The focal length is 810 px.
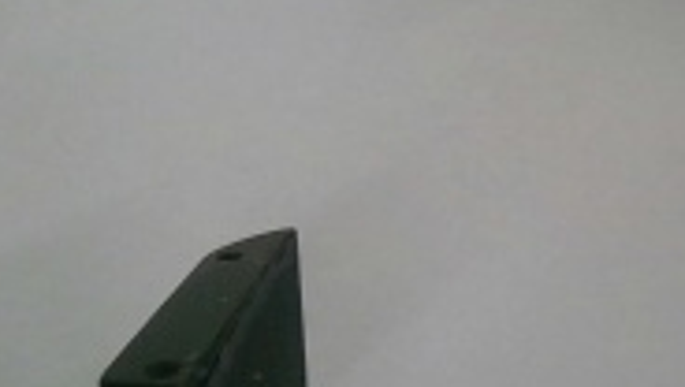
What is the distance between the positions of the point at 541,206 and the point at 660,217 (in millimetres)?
40

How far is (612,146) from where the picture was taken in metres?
0.225

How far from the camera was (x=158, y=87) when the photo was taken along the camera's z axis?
0.616 feet

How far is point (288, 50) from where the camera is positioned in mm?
205

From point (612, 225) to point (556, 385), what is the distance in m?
0.053

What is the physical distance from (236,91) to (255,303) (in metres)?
0.114

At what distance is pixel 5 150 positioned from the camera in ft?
0.554

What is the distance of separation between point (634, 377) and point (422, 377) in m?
0.057

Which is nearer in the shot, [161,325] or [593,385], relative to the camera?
[161,325]

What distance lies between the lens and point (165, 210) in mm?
173

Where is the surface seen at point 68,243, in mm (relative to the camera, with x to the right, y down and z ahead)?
(-51, 10, 163)

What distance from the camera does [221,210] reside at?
0.578 feet

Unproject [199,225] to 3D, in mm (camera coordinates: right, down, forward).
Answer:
(-29, 7, 173)

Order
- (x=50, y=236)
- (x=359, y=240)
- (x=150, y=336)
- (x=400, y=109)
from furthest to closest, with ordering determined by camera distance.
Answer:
(x=400, y=109)
(x=359, y=240)
(x=50, y=236)
(x=150, y=336)

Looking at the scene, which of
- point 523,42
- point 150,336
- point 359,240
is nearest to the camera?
point 150,336

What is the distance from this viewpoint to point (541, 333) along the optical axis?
0.606ft

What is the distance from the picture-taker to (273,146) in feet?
0.619

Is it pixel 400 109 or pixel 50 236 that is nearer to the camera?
pixel 50 236

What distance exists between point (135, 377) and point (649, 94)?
0.210 metres

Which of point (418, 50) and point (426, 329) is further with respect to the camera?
point (418, 50)

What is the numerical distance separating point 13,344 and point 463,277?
9.4 cm

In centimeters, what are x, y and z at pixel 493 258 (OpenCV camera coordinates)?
(3.7, 1.6, 19.1)

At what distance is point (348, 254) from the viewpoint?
180mm
